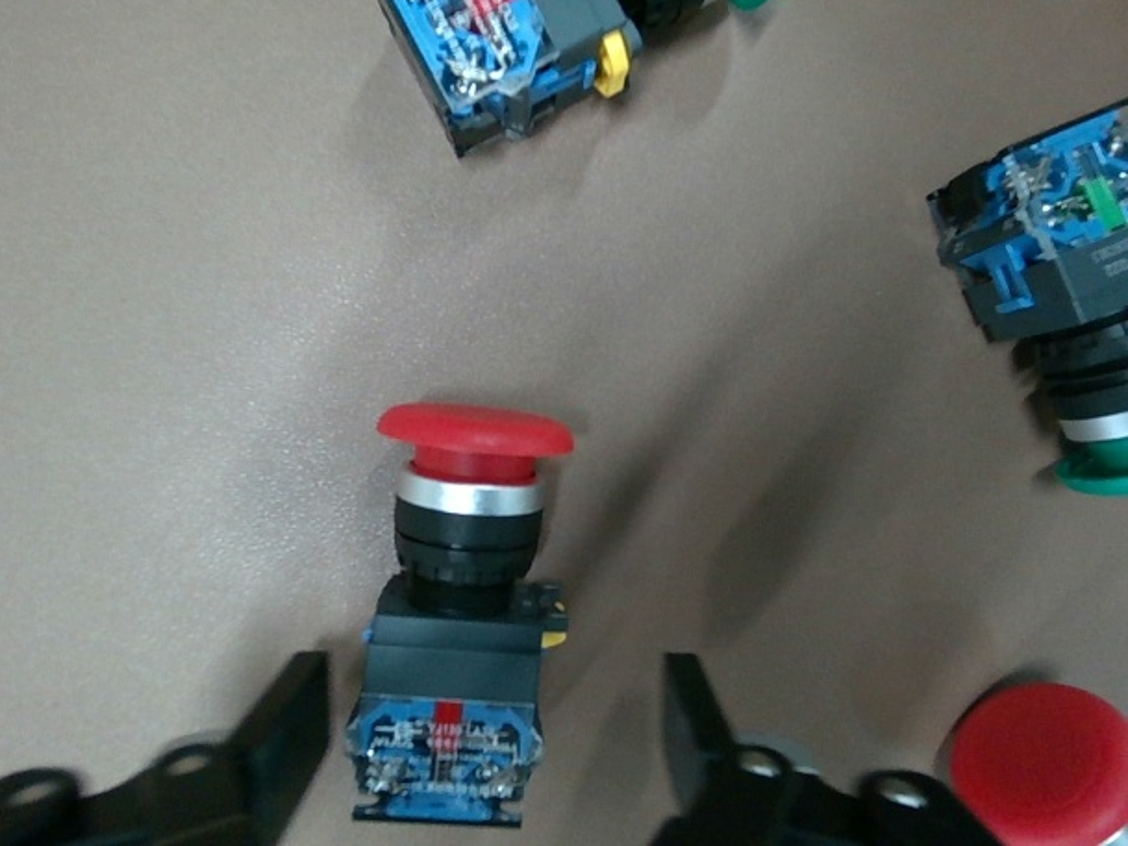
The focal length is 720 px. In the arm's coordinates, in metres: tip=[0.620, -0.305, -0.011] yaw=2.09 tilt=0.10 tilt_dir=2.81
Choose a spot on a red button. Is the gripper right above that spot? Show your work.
Red button: pixel (462, 641)
Going straight down, the gripper lands at: (496, 681)
Gap right in the image ≈ -0.006 m
Gap up in the image ≈ 0.020 m
Image right, in the arm's axes = (cos(yaw), sin(yaw)) = (cos(2.09), sin(2.09)) = (-0.496, 0.868)
Image up, in the arm's axes = (-sin(yaw), cos(yaw)) = (-0.868, -0.496)
Move = gap right × image right + gap up × image up = -0.006 × (-0.496, 0.868) + 0.020 × (-0.868, -0.496) = (-0.014, -0.015) m
Goal = tip + move = (0.620, -0.305) + (-0.014, -0.015) = (0.606, -0.320) m
Distance to move = √((-0.014)² + (-0.015)²) = 0.021 m
Lined up (within 0.02 m)? 0.021 ≥ 0.02, so no
